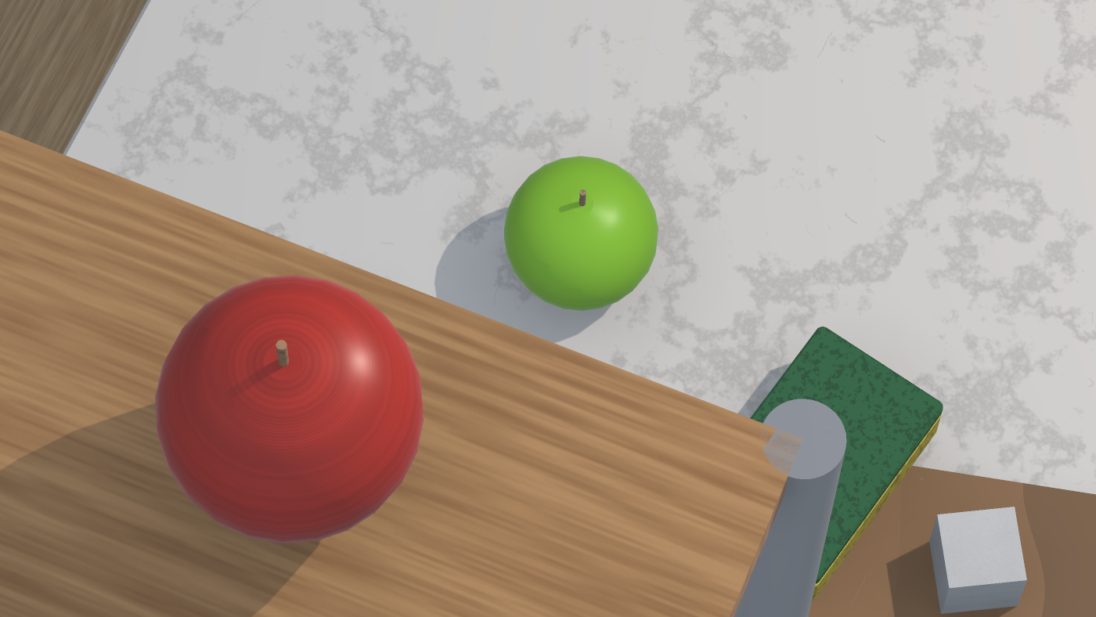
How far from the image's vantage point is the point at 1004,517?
4.959 ft

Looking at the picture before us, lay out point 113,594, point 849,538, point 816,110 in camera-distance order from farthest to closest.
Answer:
point 816,110 > point 849,538 > point 113,594

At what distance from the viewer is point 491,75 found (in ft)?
5.320

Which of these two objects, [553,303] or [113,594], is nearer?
[113,594]

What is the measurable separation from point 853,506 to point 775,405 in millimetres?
51

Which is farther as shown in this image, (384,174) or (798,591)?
(384,174)

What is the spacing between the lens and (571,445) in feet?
3.196

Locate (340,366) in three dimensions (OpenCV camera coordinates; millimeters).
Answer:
(-49, 14, 919)

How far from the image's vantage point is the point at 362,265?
1.586m

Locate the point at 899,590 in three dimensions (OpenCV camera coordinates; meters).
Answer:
(0.138, 0.110, 1.531)

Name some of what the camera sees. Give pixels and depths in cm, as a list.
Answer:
- block (978, 560): 150.4 cm

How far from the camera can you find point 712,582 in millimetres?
960

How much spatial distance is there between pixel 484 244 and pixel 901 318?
6.75 inches

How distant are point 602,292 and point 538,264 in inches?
1.09

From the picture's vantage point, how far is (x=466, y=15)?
1633 millimetres

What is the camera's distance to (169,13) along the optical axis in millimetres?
1631

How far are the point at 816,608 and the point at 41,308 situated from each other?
60.0cm

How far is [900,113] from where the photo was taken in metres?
1.617
